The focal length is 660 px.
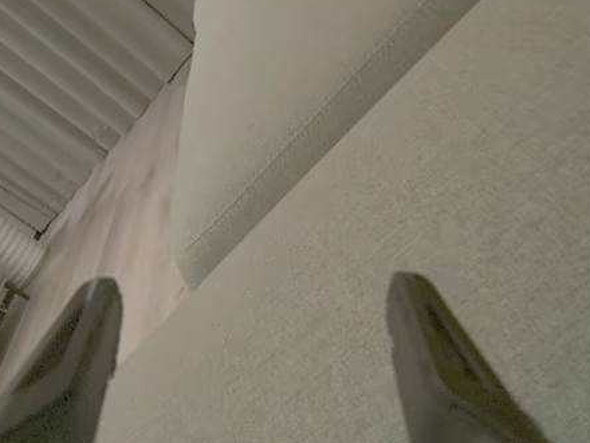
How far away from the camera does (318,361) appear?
284mm

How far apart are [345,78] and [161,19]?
10.976 ft

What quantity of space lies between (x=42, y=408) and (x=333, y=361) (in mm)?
208

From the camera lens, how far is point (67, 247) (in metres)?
3.19

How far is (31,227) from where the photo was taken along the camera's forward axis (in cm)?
419.5

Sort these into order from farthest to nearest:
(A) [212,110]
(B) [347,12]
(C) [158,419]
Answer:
(A) [212,110]
(B) [347,12]
(C) [158,419]

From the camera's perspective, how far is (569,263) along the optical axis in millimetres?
218

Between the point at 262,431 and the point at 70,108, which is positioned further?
the point at 70,108

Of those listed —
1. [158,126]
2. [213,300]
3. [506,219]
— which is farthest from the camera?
[158,126]

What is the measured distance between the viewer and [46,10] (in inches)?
142.23

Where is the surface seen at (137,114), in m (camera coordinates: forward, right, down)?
(3.938, -0.951, -0.640)

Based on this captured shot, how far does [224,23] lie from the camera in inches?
45.48

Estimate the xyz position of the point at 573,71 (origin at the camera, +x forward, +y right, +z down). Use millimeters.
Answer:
(279, 112, -60)

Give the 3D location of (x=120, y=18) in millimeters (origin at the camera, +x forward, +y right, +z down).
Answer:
(3682, -985, -1140)

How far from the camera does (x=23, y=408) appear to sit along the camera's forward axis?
7.7 cm

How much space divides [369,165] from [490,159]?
9.7cm

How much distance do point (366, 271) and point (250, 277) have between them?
0.12 meters

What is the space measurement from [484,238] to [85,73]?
152.08 inches

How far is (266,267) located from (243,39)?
60.7 centimetres

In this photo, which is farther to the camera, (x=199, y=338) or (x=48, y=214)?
(x=48, y=214)

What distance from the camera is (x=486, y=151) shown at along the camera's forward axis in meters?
0.29

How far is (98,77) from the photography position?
12.512 ft

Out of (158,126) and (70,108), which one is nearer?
(158,126)
